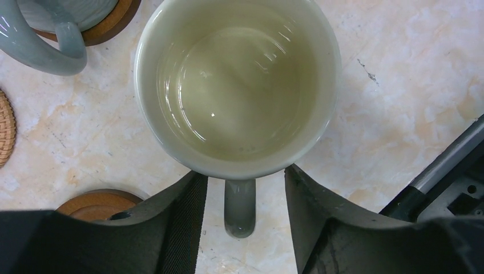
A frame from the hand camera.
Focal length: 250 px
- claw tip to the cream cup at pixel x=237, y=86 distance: 2 inches.
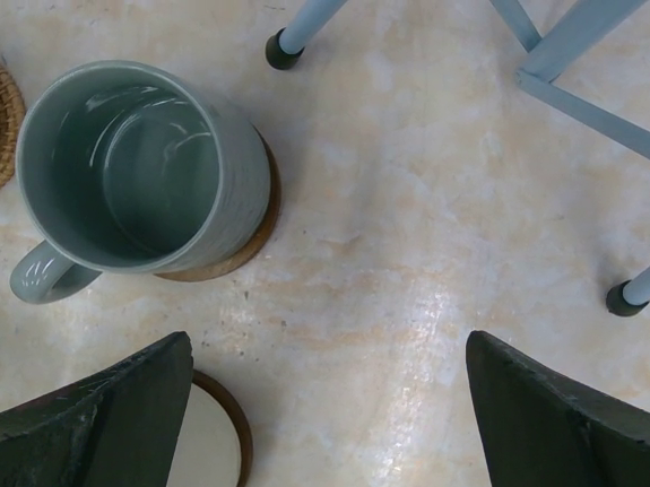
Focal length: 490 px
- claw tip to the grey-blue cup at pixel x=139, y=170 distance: 8 inches.
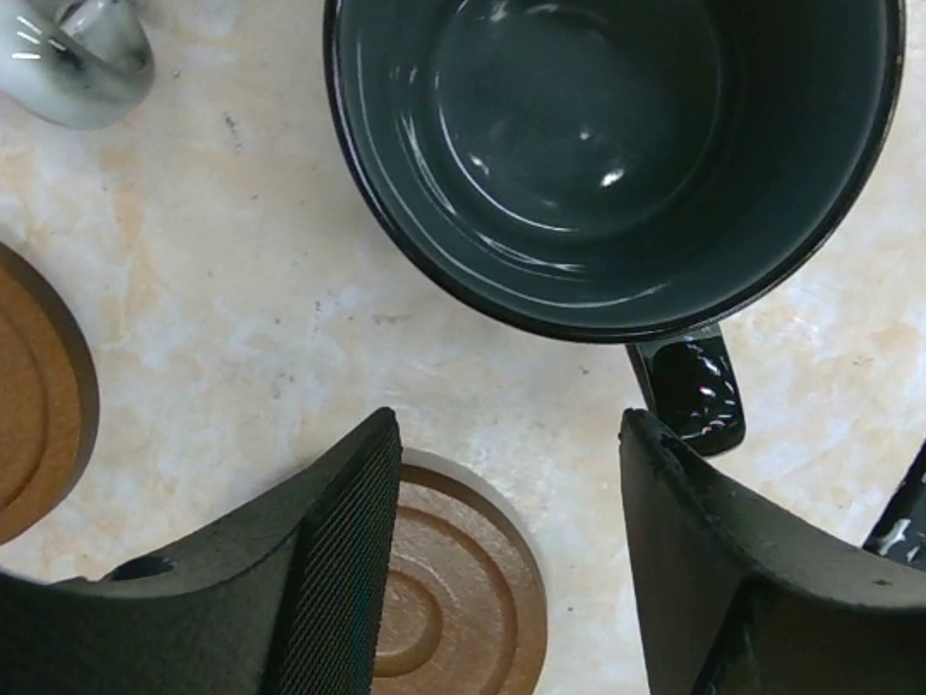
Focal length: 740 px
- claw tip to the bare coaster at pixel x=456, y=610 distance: 5 inches.
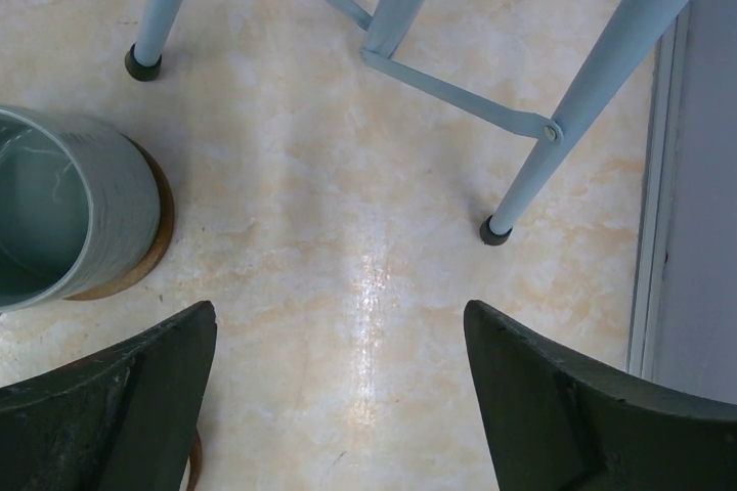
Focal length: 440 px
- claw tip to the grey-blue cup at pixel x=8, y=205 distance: 9 inches.
